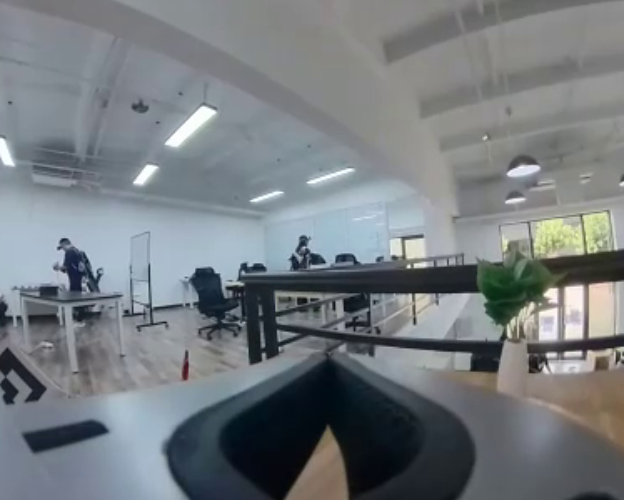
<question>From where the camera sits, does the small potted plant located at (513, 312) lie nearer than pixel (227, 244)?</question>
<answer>yep</answer>
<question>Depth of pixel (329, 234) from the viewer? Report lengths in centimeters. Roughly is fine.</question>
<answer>Depth: 557 centimeters.</answer>
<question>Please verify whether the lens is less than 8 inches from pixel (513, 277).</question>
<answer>nope</answer>
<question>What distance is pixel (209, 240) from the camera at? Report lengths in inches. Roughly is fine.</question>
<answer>Around 245 inches.</answer>
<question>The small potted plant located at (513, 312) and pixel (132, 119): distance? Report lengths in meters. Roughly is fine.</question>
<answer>About 5.16 meters.</answer>
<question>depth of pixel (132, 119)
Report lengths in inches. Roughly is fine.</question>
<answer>137 inches or so.</answer>
